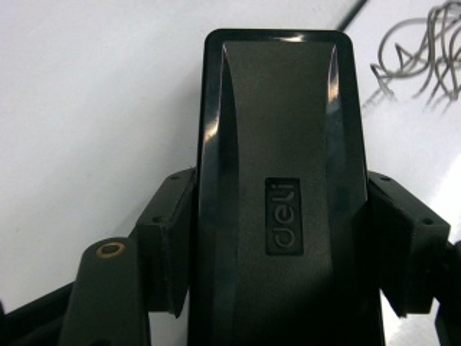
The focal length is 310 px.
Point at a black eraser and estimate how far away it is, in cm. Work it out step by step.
Position in the image: (278, 179)
Edges: (198, 186), (366, 186)
Size in pixels = 366 - 198 = 168 px
Actual size ≈ 4.5 cm
Distance from the camera = focal length × actual size / size in pixels = 310 × 4.5 / 168 = 8.3 cm
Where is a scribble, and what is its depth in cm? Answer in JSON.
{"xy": [438, 46], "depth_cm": 14.2}
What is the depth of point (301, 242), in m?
0.077
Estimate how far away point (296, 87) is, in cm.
9.0
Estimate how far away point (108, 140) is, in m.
0.133
